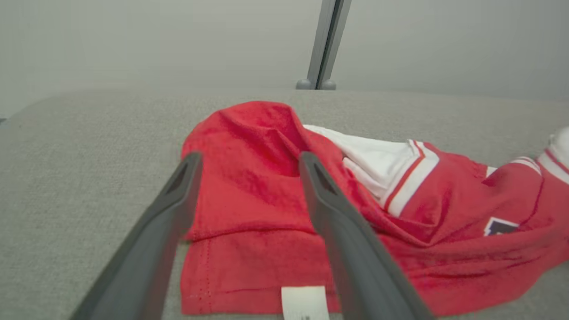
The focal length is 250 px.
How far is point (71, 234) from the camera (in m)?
0.19
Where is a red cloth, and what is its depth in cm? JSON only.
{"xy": [257, 249], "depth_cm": 16.6}
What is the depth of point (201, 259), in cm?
16.6
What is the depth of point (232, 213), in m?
0.18
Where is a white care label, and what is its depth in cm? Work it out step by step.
Position in the image: (303, 298)
Endpoints: (282, 311), (327, 310)
Size in pixels = √((327 - 282)² + (311 - 310)²) = 45 px
True size ≈ 2.7 cm
Depth = focal length × true size / size in pixels = 250 × 2.7 / 45 = 15.0 cm
